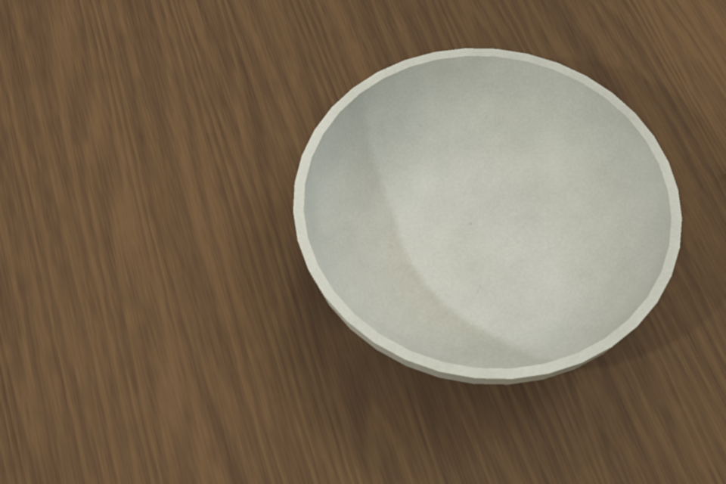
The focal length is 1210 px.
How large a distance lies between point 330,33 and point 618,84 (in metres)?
0.10

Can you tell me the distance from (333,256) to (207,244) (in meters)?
0.05

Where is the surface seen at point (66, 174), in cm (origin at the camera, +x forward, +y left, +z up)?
(39.9, 9.8, 2.2)

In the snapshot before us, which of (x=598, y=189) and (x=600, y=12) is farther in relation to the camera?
(x=600, y=12)

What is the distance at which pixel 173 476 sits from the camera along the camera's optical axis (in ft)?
1.14

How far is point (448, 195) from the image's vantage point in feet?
1.28

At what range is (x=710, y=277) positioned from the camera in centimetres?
38.1

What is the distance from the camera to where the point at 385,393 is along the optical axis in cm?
36.1

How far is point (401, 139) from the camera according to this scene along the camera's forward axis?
15.38 inches

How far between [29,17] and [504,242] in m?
0.19

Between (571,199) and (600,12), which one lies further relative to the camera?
(600,12)

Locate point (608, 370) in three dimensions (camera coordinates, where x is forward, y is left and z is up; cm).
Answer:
(36.5, -7.4, -3.9)

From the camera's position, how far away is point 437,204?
0.39 meters

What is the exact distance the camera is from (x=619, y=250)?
371 mm

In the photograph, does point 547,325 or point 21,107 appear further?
point 21,107

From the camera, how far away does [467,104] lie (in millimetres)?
392

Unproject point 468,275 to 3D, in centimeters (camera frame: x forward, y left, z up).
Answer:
(37.7, -3.3, -1.1)

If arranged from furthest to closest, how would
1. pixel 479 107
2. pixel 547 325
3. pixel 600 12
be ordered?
pixel 600 12 > pixel 479 107 > pixel 547 325

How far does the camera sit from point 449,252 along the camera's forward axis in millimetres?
381

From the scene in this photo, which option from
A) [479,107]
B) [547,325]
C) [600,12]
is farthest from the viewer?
[600,12]

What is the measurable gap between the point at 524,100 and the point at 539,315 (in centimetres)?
7.1

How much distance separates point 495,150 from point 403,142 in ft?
0.10

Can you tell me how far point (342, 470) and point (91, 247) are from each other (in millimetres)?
109
